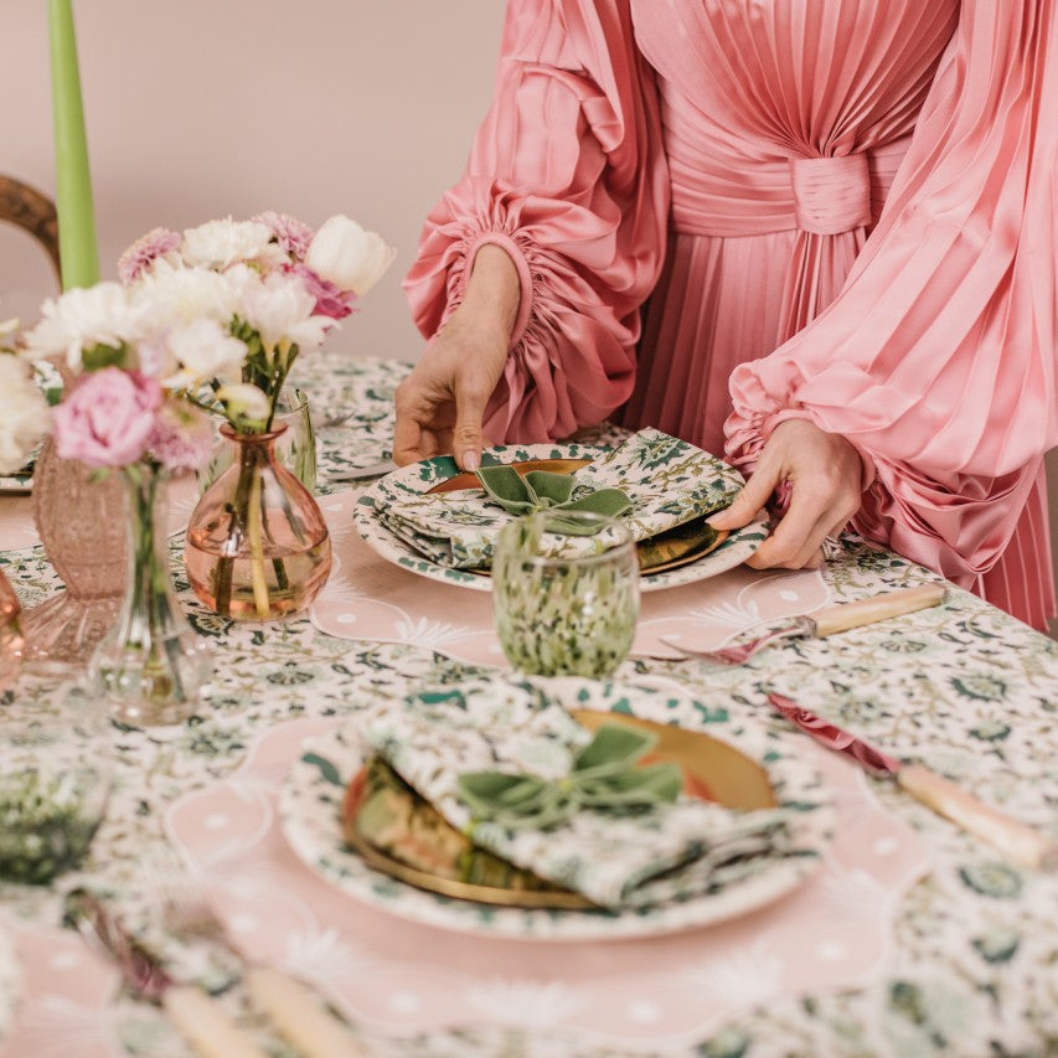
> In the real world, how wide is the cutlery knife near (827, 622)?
1.8 centimeters
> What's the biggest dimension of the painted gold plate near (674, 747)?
20.5 centimeters
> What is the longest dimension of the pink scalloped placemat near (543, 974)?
31.3 centimeters
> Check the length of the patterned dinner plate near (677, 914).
26.0 centimeters
